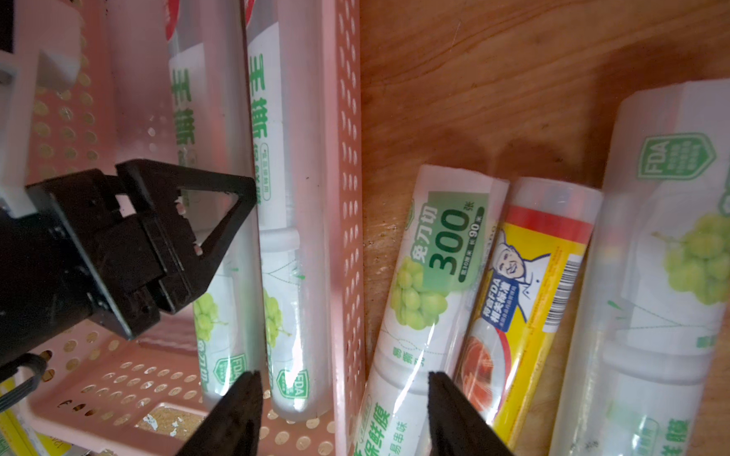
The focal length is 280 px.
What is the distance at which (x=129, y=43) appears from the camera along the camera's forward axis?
9.20 inches

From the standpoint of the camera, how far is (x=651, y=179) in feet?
0.438

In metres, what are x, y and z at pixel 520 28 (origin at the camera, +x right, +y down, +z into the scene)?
(0.091, -0.109, 0.171)

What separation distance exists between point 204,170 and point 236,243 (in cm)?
4.5

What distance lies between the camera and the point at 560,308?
0.490 feet

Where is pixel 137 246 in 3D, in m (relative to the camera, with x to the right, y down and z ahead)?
(-0.108, 0.008, 0.126)

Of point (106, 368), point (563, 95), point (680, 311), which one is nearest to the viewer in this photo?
point (680, 311)

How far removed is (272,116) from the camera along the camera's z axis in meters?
0.150

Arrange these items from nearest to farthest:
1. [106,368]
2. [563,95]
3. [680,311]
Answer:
[680,311] → [563,95] → [106,368]

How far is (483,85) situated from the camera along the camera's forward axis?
0.178 meters

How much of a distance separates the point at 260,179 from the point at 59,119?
7.58 inches

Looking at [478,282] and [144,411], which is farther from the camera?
[144,411]

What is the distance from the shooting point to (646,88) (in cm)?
16.1

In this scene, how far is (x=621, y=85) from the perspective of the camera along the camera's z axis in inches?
6.43

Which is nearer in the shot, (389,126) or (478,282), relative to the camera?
(478,282)

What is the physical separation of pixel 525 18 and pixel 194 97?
0.653 ft

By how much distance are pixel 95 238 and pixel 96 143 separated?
180 millimetres

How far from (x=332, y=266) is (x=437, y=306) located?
0.210ft

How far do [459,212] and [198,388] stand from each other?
23.2 centimetres

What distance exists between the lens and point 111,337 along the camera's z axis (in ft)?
0.793

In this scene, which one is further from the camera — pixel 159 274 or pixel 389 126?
pixel 389 126

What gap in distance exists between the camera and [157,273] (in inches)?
5.15

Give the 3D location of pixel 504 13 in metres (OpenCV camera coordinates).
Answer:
(0.082, -0.119, 0.172)
